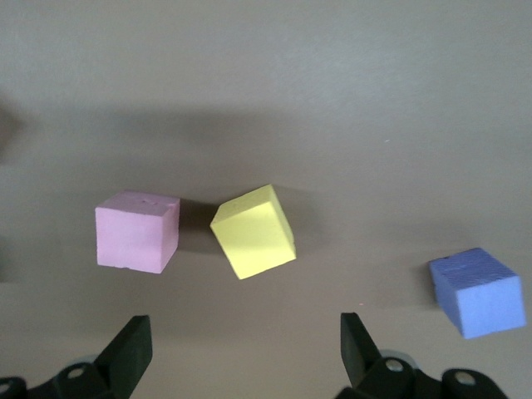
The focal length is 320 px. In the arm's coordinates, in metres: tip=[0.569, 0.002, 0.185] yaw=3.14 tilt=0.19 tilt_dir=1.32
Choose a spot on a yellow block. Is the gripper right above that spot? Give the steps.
Yellow block: at (253, 232)
Where the gripper would land: (261, 224)
Gap right in the image ~ -0.006 m
Gap up in the image ~ -0.007 m
Image right, in the arm's axes = (cos(yaw), sin(yaw)) = (cos(3.14), sin(3.14)) = (-1.000, 0.002)
Image up, in the arm's axes = (-sin(yaw), cos(yaw)) = (-0.002, -1.000)
Move = gap right * image right + gap up * image up = -0.006 * (-1.000, 0.002) + (-0.007) * (-0.002, -1.000) = (0.006, 0.007) m
Goal = tip + move = (0.569, 0.002) + (0.006, 0.007) = (0.575, 0.009) m
Length of the move = sqrt(0.006**2 + 0.007**2) = 0.009 m
Lined up (within 0.02 m)? 0.009 < 0.02, so yes
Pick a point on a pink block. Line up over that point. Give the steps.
Pink block: at (136, 232)
Where the gripper would land: (261, 224)
Gap right in the image ~ -0.114 m
Gap up in the image ~ -0.007 m
Image right, in the arm's axes = (cos(yaw), sin(yaw)) = (cos(3.14), sin(3.14)) = (-1.000, 0.002)
Image up, in the arm's axes = (-sin(yaw), cos(yaw)) = (-0.002, -1.000)
Move = gap right * image right + gap up * image up = -0.114 * (-1.000, 0.002) + (-0.007) * (-0.002, -1.000) = (0.114, 0.007) m
Goal = tip + move = (0.569, 0.002) + (0.114, 0.007) = (0.683, 0.009) m
Length of the move = sqrt(0.114**2 + 0.007**2) = 0.114 m
Already lined up (within 0.02 m)? 0.114 >= 0.02, so no
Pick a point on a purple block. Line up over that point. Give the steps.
Purple block: at (480, 292)
Where the gripper would land: (261, 224)
Gap right in the image ~ 0.206 m
Gap up in the image ~ -0.068 m
Image right, in the arm's axes = (cos(yaw), sin(yaw)) = (cos(3.14), sin(3.14)) = (-1.000, 0.002)
Image up, in the arm's axes = (-sin(yaw), cos(yaw)) = (-0.002, -1.000)
Move = gap right * image right + gap up * image up = 0.206 * (-1.000, 0.002) + (-0.068) * (-0.002, -1.000) = (-0.206, 0.068) m
Goal = tip + move = (0.569, 0.002) + (-0.206, 0.068) = (0.363, 0.070) m
Length of the move = sqrt((-0.206)**2 + 0.068**2) = 0.217 m
Already lined up (within 0.02 m)? 0.217 >= 0.02, so no
